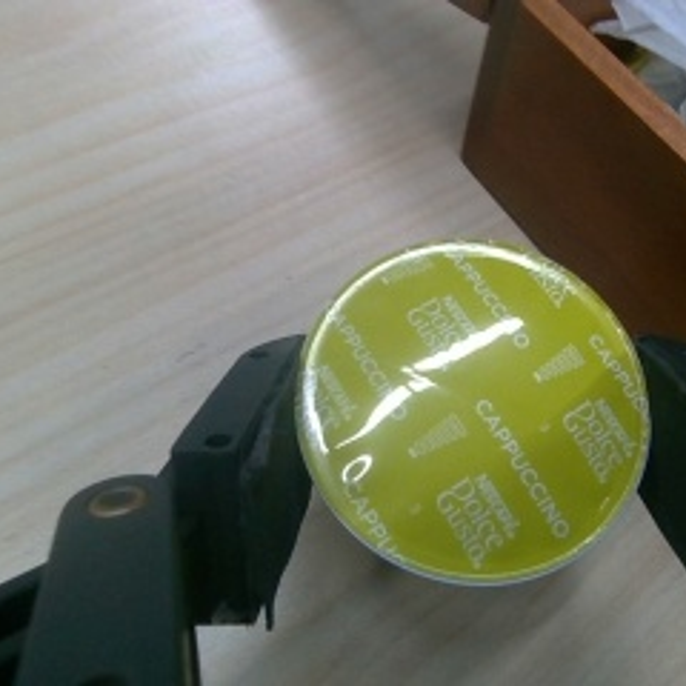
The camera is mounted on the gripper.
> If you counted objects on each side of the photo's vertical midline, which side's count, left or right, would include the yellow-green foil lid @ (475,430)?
right
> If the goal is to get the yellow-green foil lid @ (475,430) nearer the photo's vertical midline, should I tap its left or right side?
right
